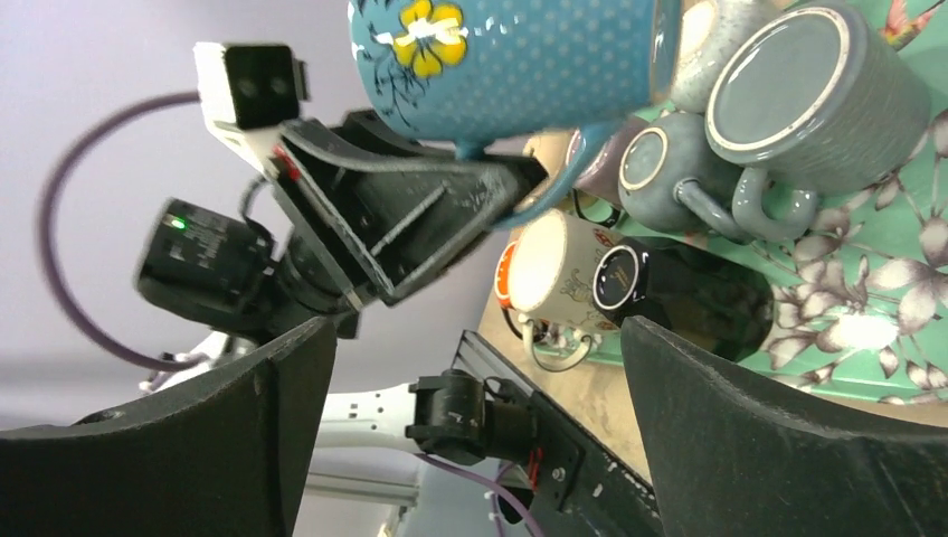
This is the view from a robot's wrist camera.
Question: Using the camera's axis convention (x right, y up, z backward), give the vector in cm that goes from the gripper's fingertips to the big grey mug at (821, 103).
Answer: [18.7, 11.0, -11.4]

